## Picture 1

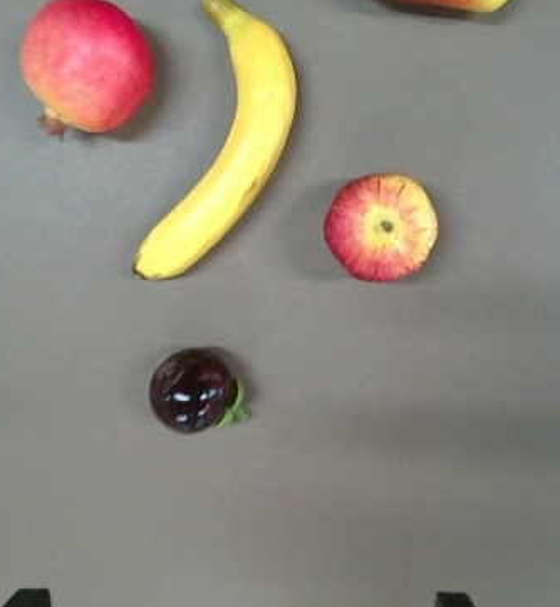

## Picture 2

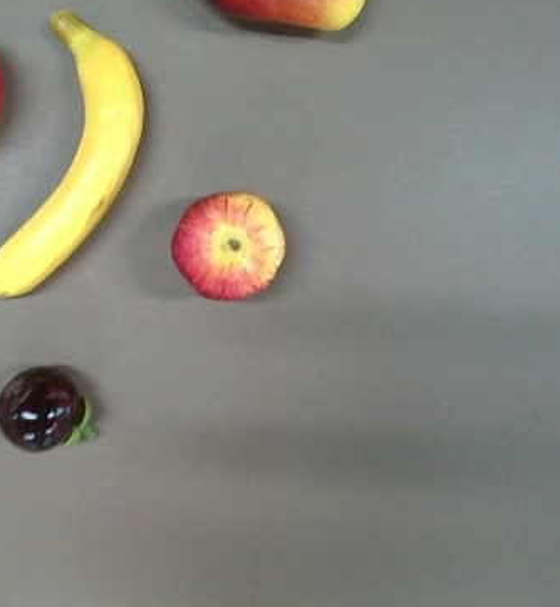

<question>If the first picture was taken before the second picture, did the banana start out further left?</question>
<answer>no</answer>
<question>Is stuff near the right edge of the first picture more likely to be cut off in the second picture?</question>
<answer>no</answer>
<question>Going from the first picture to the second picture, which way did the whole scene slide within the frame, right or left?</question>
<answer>left</answer>
